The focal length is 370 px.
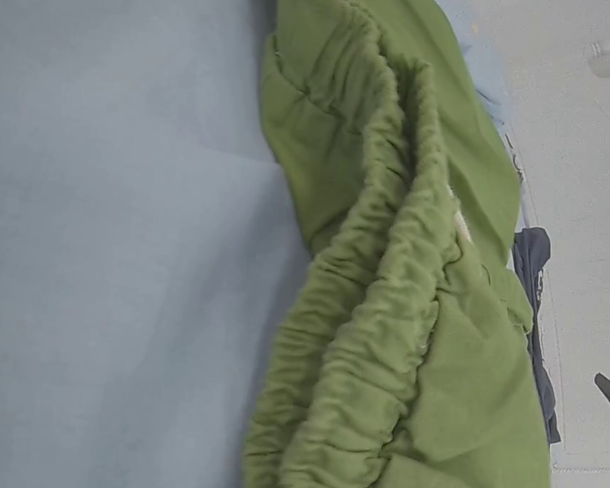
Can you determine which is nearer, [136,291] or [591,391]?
[136,291]

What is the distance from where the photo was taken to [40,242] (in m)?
0.061

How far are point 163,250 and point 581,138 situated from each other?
1327mm

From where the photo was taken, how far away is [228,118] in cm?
11.5

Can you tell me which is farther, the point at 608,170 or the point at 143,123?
the point at 608,170

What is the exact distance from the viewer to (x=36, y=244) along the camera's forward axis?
0.060 metres

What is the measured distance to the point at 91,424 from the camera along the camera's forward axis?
0.059 metres

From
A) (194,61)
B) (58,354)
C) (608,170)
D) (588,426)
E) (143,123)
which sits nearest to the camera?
(58,354)

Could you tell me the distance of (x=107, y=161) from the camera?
77mm

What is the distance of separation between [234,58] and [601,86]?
1420 mm

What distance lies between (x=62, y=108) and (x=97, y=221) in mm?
26

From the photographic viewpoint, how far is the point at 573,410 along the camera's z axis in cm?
74.1

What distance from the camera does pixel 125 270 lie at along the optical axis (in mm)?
75

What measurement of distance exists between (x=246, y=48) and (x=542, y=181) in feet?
3.881

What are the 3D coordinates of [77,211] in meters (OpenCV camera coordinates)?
(-0.045, -0.009, 0.069)

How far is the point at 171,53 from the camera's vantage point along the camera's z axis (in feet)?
0.333

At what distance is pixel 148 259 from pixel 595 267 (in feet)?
3.671

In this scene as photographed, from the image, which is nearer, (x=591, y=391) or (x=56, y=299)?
(x=56, y=299)

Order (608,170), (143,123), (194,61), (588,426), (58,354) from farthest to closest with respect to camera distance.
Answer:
(608,170) > (588,426) > (194,61) > (143,123) > (58,354)

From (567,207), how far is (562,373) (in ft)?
1.562

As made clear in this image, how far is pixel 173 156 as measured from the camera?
0.094 m

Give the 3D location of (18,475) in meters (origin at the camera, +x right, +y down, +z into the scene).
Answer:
(-0.050, 0.035, 0.044)

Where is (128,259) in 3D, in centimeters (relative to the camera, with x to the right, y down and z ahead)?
(-3.8, 0.2, 7.6)
